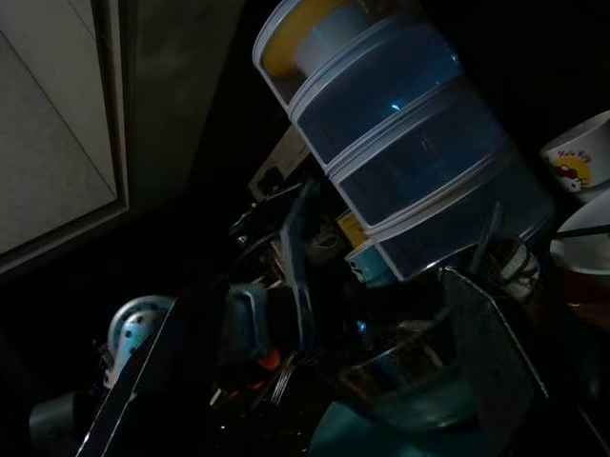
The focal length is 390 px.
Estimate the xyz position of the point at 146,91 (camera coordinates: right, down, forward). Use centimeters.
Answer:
(-32.2, -25.4, 76.2)

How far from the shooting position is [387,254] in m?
0.54

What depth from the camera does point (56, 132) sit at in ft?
3.67

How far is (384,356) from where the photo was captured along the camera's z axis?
21.6 cm

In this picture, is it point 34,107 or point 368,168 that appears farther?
point 34,107

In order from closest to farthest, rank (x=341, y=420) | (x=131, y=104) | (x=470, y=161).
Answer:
(x=341, y=420)
(x=470, y=161)
(x=131, y=104)

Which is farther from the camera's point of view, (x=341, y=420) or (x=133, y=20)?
(x=133, y=20)

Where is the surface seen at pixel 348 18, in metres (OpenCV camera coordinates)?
(0.051, -0.248, 0.473)

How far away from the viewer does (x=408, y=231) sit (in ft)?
1.66

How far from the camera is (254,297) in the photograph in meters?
0.31

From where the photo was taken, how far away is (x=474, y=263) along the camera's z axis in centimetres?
26.3

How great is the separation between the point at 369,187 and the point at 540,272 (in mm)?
305

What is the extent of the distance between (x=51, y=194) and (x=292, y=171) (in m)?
0.76

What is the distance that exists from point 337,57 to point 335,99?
53 mm

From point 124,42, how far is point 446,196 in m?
0.54

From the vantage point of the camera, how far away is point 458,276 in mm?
100

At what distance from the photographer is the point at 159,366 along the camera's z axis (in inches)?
2.74

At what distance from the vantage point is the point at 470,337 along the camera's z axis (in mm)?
92

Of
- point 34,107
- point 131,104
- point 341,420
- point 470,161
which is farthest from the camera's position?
point 34,107

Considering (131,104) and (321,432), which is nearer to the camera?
(321,432)

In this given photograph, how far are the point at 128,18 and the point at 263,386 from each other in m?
0.59

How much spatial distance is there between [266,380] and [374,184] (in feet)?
1.12

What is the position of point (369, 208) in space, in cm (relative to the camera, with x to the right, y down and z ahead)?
(8.8, -1.4, 54.5)
